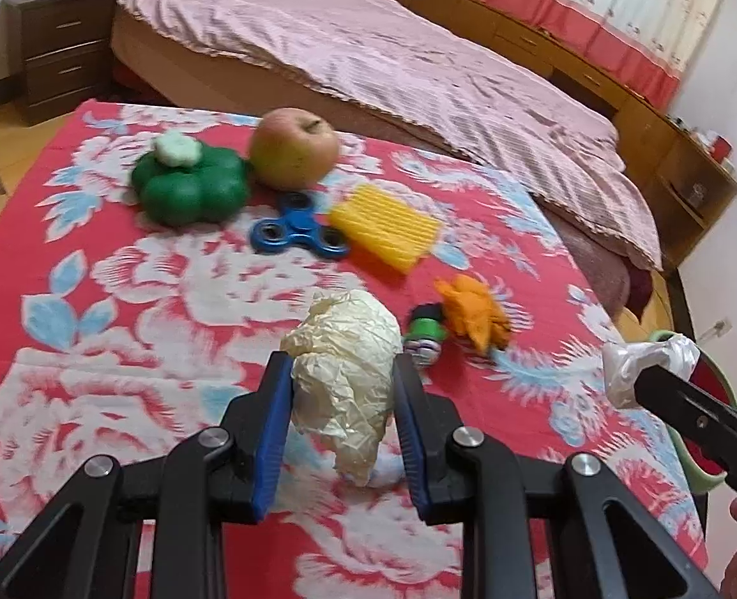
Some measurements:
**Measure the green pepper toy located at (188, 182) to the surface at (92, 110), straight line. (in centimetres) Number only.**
20.7

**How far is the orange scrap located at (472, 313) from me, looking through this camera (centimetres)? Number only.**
23.7

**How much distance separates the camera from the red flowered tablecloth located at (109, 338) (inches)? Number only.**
7.1

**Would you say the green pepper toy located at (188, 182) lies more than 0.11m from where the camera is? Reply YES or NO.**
YES

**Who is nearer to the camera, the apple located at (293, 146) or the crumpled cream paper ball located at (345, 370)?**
crumpled cream paper ball

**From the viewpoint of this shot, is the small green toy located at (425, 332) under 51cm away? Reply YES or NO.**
YES

